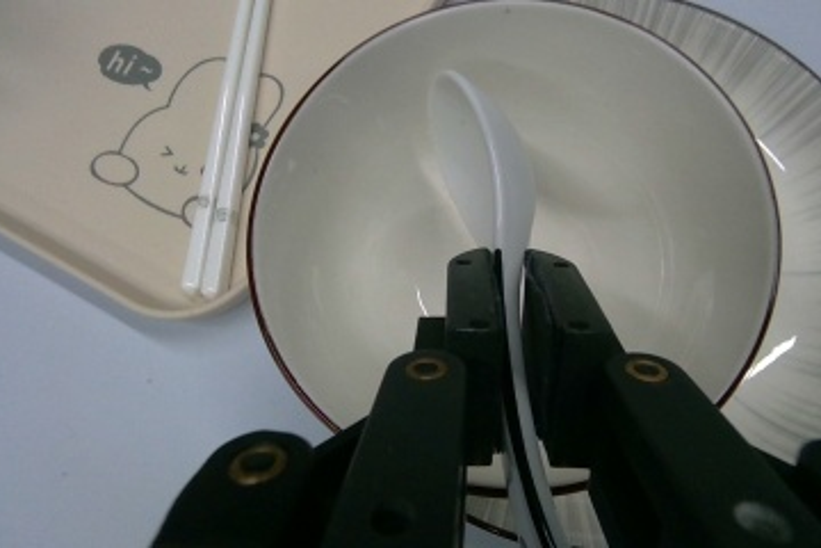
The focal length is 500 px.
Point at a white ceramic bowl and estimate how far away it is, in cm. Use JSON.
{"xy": [694, 202], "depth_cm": 13.1}
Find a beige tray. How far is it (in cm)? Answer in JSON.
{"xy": [103, 69], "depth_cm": 21.6}
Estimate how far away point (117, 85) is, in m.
0.213
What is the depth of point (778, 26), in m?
0.206
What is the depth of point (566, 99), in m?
0.140
